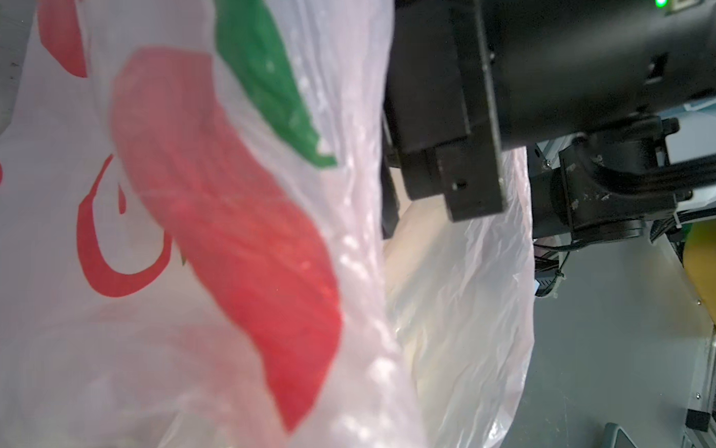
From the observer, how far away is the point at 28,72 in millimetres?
206

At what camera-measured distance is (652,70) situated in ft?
0.246

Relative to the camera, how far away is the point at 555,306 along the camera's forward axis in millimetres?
422

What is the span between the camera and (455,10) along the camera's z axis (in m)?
0.077

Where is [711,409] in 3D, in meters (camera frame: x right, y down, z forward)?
(0.637, 0.311, 0.618)

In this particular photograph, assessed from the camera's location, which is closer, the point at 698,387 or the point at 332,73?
the point at 332,73

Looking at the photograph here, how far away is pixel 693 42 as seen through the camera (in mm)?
71

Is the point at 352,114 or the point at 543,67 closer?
the point at 352,114

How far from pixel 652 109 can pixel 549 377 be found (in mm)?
399

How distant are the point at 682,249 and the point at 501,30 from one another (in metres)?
0.804

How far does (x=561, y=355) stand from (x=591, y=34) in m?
0.433

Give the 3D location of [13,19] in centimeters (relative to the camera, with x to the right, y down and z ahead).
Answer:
(-20.6, -11.5, 20.9)

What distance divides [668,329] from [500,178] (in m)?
0.703

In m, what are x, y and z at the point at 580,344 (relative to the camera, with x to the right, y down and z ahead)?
(0.282, 0.144, 0.437)

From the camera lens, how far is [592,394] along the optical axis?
43.3 centimetres

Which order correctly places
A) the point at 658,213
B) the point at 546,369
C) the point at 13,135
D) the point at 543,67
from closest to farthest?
the point at 543,67 < the point at 13,135 < the point at 658,213 < the point at 546,369

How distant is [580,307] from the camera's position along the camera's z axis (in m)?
0.450

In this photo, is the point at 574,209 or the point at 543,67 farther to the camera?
the point at 574,209

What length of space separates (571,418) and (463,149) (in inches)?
17.89

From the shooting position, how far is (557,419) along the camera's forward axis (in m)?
0.389

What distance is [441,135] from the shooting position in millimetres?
86

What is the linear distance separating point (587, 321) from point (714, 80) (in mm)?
467

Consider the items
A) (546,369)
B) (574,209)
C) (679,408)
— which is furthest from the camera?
(679,408)
